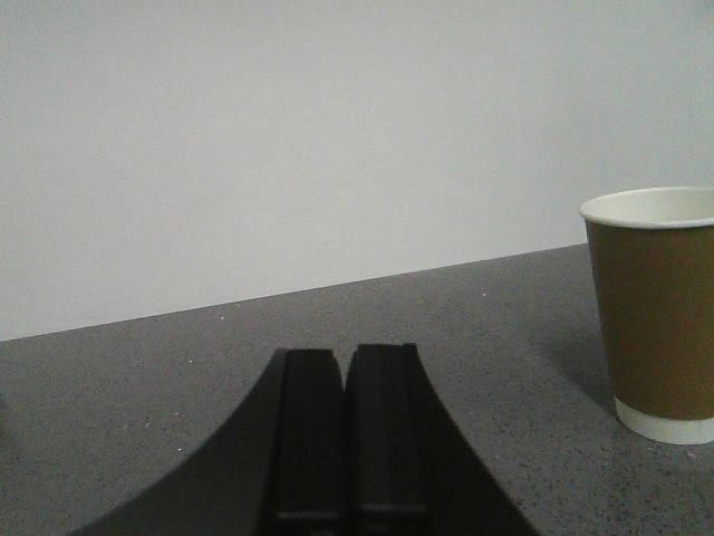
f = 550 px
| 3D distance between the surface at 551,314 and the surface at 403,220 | 23 centimeters. |
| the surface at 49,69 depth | 61 centimeters. |
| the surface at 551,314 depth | 51 centimeters. |
